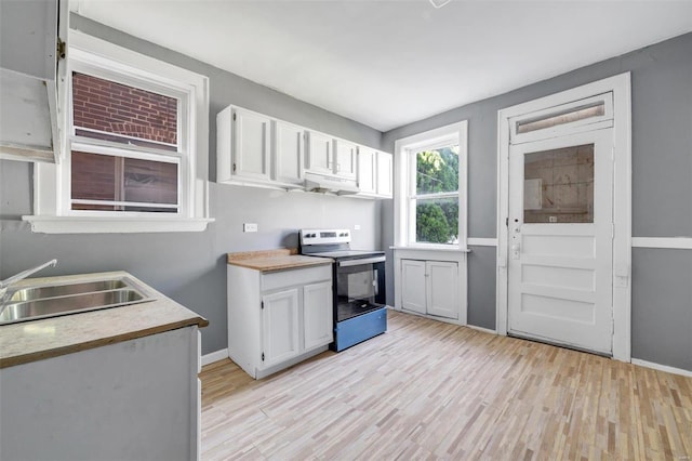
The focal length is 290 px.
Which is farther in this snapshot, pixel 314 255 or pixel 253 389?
pixel 314 255

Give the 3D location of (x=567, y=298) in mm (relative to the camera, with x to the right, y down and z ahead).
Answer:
(2173, 664, 2893)

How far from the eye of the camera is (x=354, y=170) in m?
3.54

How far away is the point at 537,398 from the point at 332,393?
146 cm

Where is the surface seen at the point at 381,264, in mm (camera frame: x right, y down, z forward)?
(409, 396, 3426)

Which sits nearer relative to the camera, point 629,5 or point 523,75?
point 629,5

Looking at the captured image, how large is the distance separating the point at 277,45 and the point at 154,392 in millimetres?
2514

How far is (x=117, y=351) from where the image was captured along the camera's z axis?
3.15ft

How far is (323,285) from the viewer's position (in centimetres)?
281

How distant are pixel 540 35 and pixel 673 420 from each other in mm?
2793

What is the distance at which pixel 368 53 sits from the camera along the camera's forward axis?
254cm

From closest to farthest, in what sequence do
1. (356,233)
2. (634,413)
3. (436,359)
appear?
(634,413) → (436,359) → (356,233)

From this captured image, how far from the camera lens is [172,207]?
2586 mm

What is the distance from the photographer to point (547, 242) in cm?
301

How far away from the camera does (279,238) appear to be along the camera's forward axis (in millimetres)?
3195

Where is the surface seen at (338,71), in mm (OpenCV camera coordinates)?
(-68, -1528, 2840)

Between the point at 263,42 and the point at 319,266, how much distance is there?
6.42ft

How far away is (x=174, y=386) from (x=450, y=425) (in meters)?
1.60

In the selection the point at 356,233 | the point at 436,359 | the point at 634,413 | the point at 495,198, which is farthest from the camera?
the point at 356,233

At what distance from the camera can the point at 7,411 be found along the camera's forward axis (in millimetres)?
803

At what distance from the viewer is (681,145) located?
2.37m

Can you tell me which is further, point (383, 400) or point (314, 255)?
point (314, 255)

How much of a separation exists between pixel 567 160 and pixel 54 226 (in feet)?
14.1
